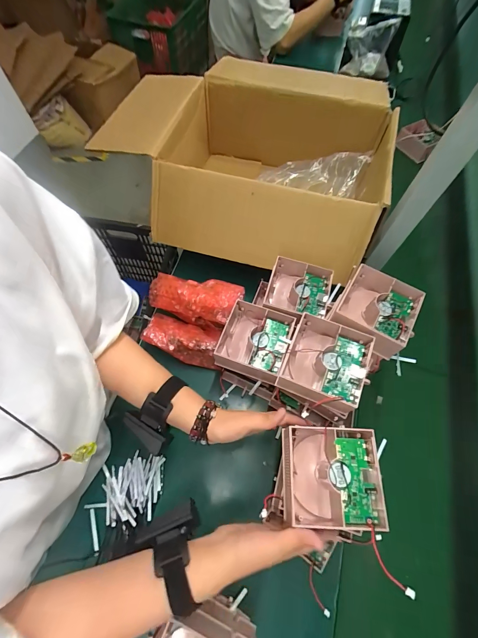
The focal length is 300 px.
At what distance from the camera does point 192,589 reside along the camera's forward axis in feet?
0.942

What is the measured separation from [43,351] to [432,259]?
2.825 feet

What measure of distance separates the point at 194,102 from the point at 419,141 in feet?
1.945

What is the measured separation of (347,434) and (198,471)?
30.9 centimetres

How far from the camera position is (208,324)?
573 mm

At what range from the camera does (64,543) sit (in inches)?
17.27

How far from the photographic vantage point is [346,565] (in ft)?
1.613

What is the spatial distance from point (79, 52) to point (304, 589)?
106.81 inches

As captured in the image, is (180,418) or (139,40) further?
(139,40)

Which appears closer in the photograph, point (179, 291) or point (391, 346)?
point (391, 346)

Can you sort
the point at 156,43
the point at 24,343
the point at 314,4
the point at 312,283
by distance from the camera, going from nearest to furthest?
1. the point at 24,343
2. the point at 312,283
3. the point at 314,4
4. the point at 156,43

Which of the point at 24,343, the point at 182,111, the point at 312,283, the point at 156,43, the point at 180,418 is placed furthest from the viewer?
the point at 156,43

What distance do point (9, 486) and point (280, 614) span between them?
467mm

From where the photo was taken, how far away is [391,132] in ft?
1.884

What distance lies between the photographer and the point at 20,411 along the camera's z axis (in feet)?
0.693

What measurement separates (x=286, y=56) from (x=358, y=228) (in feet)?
3.477

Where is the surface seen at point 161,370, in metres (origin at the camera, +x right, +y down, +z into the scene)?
(-0.102, 0.067, 0.390)

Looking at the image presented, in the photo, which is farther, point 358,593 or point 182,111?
point 182,111

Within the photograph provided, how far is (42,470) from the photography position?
0.772 ft

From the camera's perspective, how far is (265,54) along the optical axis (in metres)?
1.178

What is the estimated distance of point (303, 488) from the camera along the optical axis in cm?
36.1

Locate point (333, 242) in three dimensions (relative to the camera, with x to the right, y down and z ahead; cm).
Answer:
(16.9, -13.6, 53.0)

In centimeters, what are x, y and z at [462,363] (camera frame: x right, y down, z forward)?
(48.6, 9.7, 64.6)
